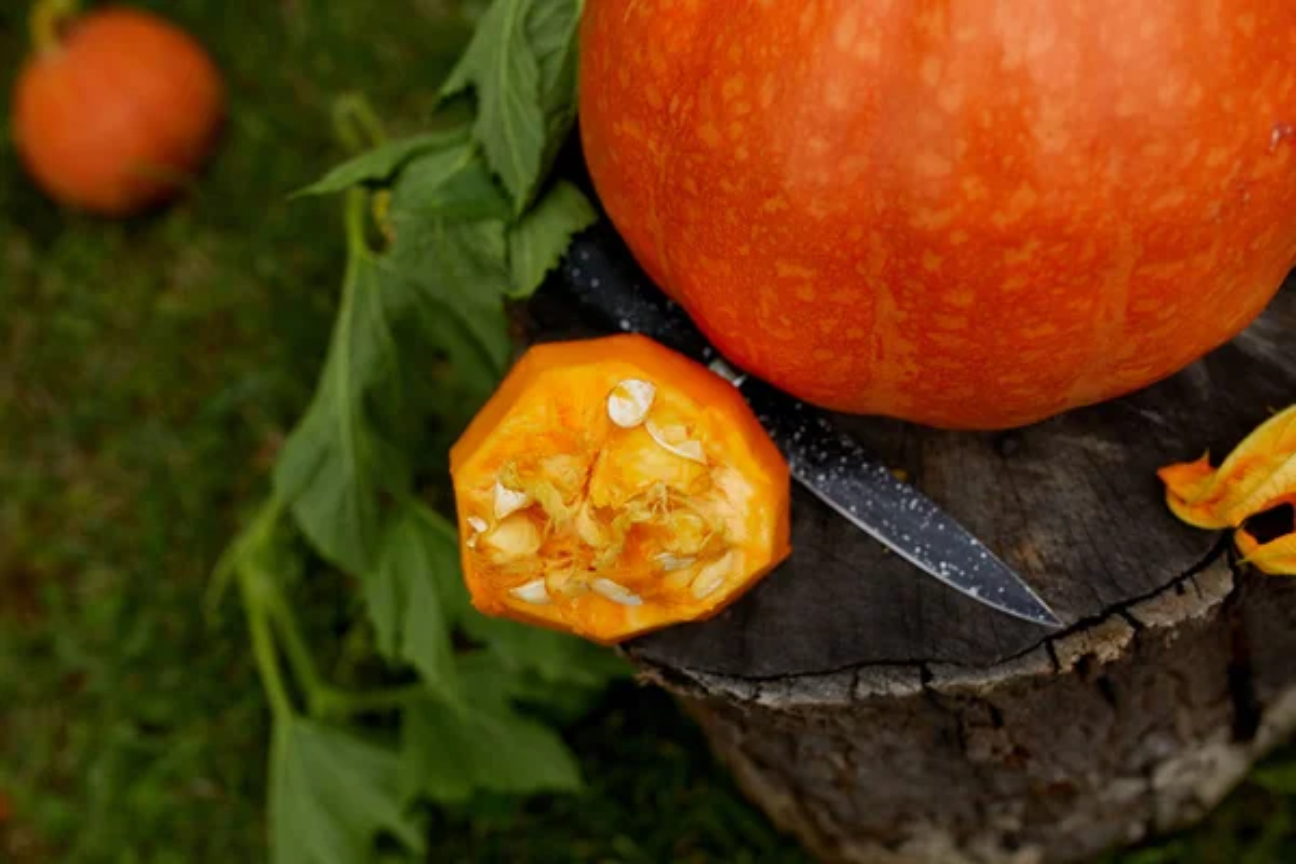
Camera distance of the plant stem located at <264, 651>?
About 83.1 centimetres.

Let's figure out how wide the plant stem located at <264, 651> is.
Around 0.8 centimetres, I'd say.

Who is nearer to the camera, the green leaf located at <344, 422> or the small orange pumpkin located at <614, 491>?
The small orange pumpkin, by the look of it.

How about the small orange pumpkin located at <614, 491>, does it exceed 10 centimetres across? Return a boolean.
false

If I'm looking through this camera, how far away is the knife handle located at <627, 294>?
64.8 centimetres or so.

